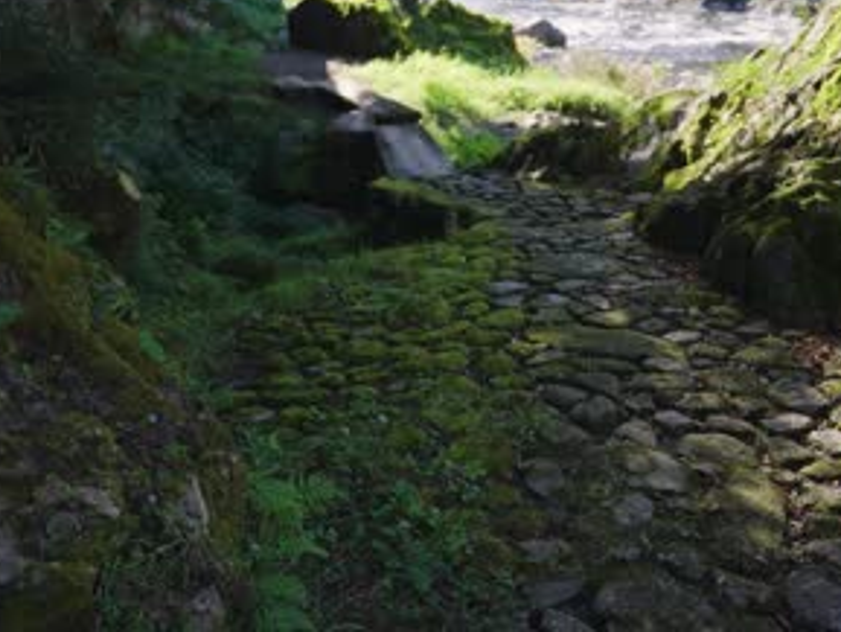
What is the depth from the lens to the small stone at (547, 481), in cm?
441.8
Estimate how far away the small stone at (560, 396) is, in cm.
520.3
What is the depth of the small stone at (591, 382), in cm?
535.7
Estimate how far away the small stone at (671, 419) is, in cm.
492.2
